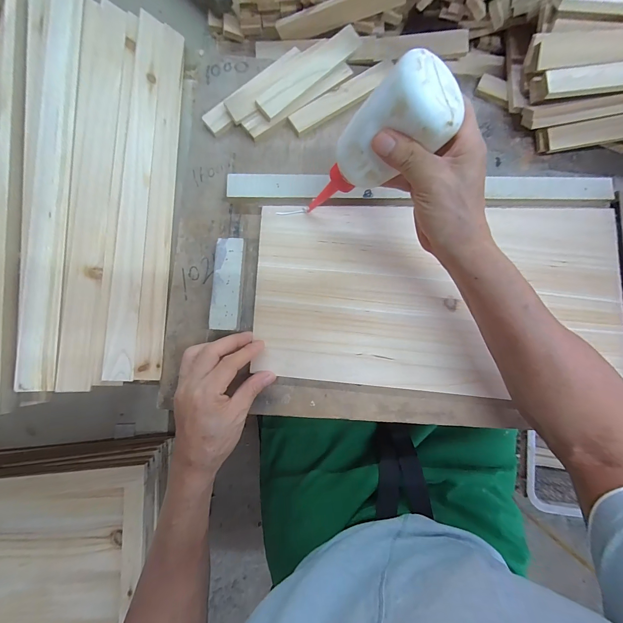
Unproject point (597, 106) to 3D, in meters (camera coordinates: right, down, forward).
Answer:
(0.331, -0.237, 0.343)

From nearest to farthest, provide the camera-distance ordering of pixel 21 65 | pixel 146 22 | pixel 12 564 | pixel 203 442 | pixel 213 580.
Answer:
1. pixel 203 442
2. pixel 21 65
3. pixel 146 22
4. pixel 12 564
5. pixel 213 580

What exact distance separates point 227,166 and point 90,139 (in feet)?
0.48

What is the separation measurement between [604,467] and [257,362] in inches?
12.18

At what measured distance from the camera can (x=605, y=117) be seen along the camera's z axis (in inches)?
13.86

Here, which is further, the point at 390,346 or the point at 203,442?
the point at 390,346

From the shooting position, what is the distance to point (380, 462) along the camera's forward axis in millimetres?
379

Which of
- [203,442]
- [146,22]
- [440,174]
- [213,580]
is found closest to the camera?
[440,174]

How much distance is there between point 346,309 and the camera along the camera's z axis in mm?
339

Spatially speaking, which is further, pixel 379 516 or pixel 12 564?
pixel 12 564

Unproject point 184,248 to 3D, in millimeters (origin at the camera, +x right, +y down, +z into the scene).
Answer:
(-151, -75, 353)

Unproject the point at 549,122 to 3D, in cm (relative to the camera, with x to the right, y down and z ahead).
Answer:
(28.2, -22.3, 35.1)

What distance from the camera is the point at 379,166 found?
25.2 centimetres

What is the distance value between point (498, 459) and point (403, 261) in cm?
31.4

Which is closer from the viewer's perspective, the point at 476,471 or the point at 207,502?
the point at 207,502

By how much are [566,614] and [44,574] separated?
63.0cm

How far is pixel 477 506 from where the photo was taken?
0.38 metres

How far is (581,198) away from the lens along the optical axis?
362 mm

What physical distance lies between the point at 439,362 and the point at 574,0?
0.42 m

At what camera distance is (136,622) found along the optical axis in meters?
0.28

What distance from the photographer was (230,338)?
0.32 metres

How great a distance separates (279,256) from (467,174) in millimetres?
203

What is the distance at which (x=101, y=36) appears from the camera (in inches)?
13.67
